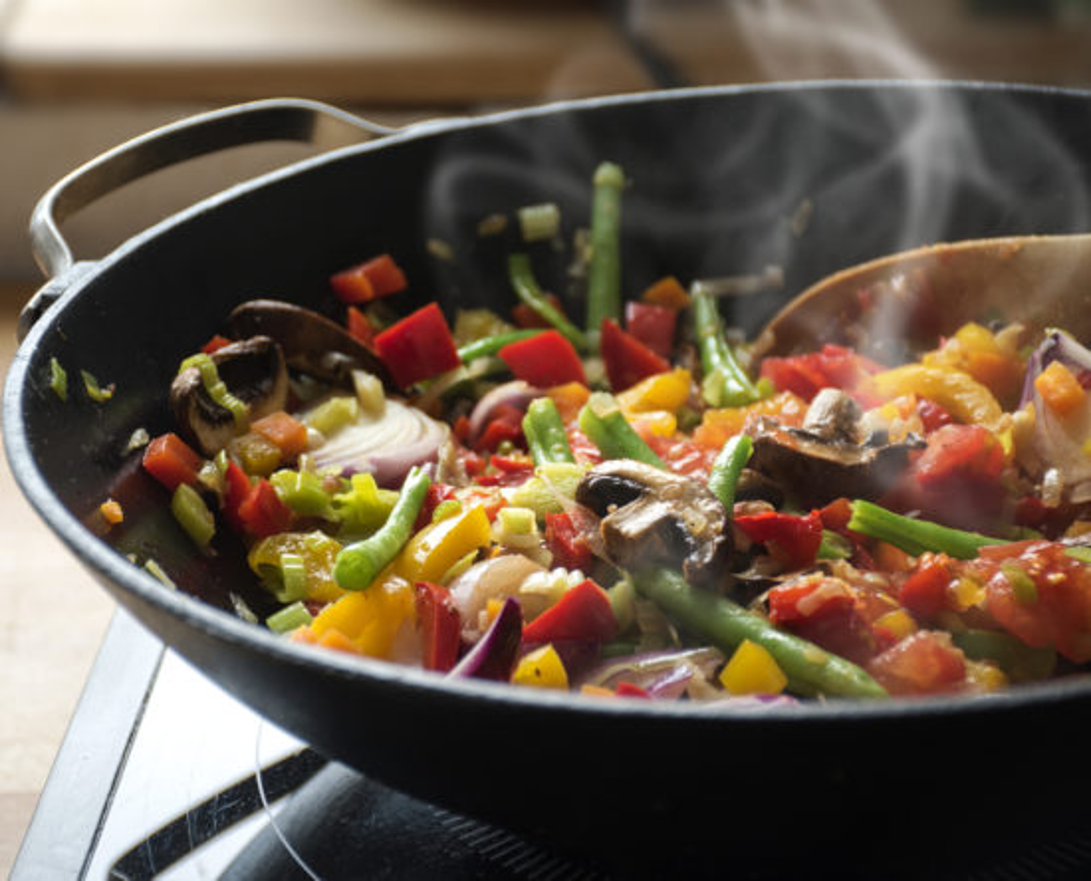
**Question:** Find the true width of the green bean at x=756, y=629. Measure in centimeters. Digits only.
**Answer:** 1.1

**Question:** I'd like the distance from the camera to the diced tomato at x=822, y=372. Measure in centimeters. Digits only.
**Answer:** 55.8

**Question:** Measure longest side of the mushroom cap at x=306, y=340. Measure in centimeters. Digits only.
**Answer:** 4.8

